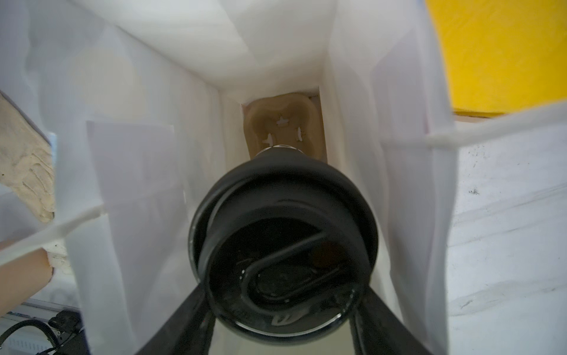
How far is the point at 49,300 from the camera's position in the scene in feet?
1.39

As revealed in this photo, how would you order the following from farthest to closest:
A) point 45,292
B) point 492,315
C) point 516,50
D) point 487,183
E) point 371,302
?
point 45,292 → point 492,315 → point 487,183 → point 516,50 → point 371,302

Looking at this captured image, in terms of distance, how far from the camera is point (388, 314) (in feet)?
0.22

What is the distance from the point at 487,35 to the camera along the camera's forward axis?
232 millimetres

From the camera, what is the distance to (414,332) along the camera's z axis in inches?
4.30

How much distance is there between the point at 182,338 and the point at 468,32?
0.37 metres

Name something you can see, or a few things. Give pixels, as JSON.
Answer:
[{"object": "takeout coffee", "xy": [282, 245]}, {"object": "brown pulp carrier", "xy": [285, 123]}]

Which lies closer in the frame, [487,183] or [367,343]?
[367,343]

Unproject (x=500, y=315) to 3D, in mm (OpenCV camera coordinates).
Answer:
(344, 210, 310)

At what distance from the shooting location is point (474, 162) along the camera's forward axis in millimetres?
290

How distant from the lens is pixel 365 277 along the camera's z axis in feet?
0.24

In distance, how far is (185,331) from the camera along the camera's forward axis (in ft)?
0.21

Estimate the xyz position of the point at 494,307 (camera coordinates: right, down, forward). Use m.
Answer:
(0.334, 0.199, 0.310)

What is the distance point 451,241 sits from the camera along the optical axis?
30.7cm

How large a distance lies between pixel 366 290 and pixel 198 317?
6.4cm

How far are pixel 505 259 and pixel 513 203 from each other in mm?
81

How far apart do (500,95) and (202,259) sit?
352 millimetres
